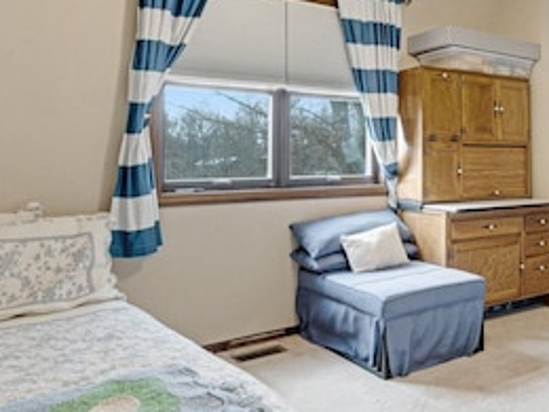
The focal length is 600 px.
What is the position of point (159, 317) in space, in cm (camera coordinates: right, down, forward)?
(-58, 60, 363)

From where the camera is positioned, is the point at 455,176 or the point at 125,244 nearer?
the point at 125,244

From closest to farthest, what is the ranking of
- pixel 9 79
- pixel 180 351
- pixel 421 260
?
1. pixel 180 351
2. pixel 9 79
3. pixel 421 260

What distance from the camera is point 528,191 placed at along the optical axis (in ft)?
14.9

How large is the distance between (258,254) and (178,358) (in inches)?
66.8

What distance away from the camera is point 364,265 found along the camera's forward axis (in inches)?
143

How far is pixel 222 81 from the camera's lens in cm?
372

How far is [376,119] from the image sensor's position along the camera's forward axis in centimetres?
404

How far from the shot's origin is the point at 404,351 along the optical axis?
3141mm

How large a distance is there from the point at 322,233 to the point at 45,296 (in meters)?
1.52

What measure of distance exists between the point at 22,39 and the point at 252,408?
2.36m

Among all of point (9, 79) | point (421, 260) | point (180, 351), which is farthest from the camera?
point (421, 260)

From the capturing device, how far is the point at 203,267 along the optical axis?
372cm

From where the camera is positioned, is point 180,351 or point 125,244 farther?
point 125,244

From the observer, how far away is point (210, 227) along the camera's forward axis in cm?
373

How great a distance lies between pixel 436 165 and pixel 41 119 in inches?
93.0

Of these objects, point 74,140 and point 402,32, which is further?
point 402,32

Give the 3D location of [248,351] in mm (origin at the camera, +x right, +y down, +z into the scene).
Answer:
(-114, 843, 3731)

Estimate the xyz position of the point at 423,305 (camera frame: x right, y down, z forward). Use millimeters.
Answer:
(808, 534, 3166)

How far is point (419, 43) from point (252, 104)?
1302 mm

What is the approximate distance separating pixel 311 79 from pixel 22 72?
1.59 m

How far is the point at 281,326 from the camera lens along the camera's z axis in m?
3.97

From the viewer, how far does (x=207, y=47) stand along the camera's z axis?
364cm
